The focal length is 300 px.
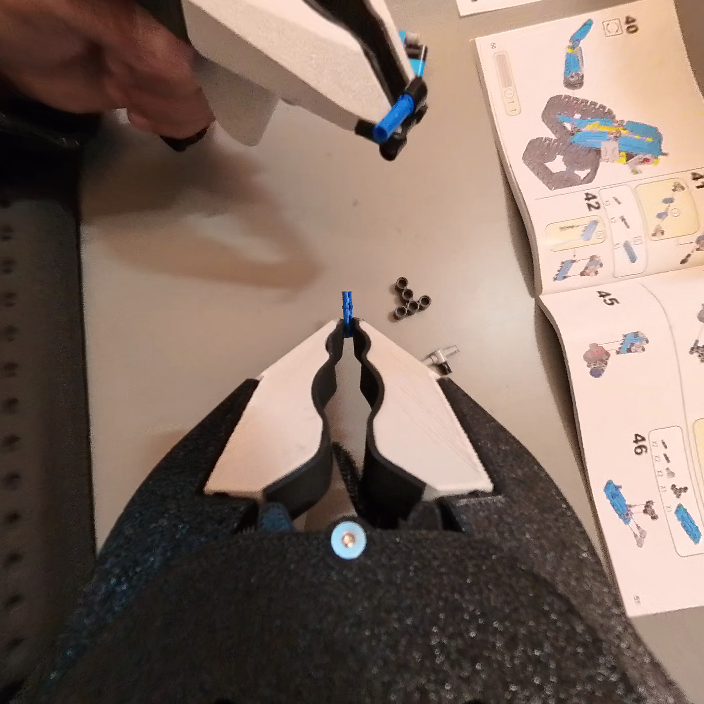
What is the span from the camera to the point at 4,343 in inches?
7.02

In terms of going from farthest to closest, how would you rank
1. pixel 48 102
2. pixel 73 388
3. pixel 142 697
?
1. pixel 73 388
2. pixel 48 102
3. pixel 142 697

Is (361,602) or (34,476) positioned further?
(34,476)

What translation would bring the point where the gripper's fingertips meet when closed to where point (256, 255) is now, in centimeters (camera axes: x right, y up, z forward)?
(-6.3, 4.9, 4.5)

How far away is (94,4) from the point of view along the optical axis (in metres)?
0.088

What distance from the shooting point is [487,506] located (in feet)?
0.198

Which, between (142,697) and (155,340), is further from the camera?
(155,340)

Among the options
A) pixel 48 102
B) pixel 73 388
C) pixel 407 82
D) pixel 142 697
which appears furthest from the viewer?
pixel 73 388

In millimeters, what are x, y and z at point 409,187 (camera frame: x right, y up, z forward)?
(38, 109, 196)

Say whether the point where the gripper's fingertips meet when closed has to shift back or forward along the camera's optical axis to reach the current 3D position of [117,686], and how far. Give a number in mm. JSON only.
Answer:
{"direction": "back", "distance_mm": 115}

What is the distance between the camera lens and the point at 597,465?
168 mm

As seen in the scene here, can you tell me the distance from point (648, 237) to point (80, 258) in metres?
0.361

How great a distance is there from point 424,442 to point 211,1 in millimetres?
120

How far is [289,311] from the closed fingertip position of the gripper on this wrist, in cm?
5.7

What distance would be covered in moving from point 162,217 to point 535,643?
0.261 meters

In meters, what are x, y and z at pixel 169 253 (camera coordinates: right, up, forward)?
(-0.124, 0.067, 0.200)

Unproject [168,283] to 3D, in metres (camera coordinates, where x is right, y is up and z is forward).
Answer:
(-0.123, 0.046, 0.198)

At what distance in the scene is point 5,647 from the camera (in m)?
0.159

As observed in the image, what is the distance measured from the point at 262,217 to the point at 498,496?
0.205 metres

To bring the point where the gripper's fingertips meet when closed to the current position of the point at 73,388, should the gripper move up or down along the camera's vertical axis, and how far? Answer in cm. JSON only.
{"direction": "down", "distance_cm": 3.8}

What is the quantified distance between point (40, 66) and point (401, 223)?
0.609 ft

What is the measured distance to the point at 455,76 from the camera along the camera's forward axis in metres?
0.202

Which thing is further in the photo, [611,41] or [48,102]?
[611,41]

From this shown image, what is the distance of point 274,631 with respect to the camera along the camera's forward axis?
42 millimetres

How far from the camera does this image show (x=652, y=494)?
16.6 centimetres

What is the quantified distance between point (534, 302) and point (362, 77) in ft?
0.512

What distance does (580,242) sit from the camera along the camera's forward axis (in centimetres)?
17.4
